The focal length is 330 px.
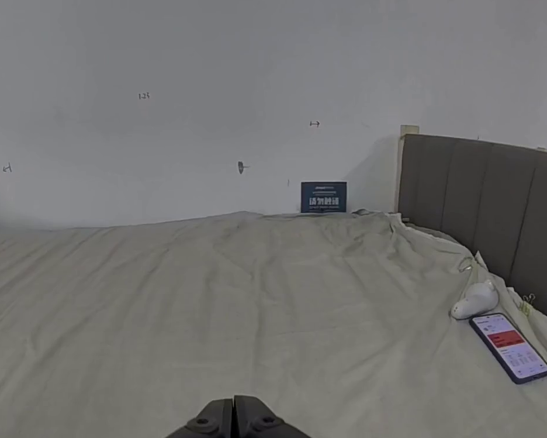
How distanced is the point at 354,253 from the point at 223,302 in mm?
367

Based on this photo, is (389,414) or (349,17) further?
(349,17)

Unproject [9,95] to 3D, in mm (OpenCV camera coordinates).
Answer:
(-1038, -541, 1003)

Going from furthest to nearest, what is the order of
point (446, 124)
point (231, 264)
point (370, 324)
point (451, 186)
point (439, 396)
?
point (446, 124)
point (451, 186)
point (231, 264)
point (370, 324)
point (439, 396)

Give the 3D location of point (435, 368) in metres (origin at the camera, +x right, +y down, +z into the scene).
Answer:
(0.234, 0.202, 0.403)

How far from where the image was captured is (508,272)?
585 millimetres

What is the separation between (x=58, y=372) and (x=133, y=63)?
3.474 ft

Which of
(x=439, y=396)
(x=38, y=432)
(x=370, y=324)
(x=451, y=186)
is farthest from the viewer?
(x=451, y=186)

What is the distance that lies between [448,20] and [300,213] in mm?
1035

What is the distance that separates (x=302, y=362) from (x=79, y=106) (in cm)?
117.3

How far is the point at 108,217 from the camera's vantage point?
1182mm

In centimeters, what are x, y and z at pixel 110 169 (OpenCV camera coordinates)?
(-60.5, -19.9, 114.0)

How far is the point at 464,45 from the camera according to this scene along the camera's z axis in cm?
114.6

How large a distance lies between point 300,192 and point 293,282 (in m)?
0.62

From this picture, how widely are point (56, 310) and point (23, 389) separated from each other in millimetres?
217

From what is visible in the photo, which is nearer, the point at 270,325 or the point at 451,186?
the point at 270,325

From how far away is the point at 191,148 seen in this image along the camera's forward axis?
3.799 ft

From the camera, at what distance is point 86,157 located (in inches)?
43.91

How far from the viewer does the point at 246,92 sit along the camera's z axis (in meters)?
1.13

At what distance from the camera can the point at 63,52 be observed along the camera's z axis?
3.282 feet

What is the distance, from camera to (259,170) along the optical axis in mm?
1206

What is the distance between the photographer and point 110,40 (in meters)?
1.02

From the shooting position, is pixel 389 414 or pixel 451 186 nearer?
pixel 389 414
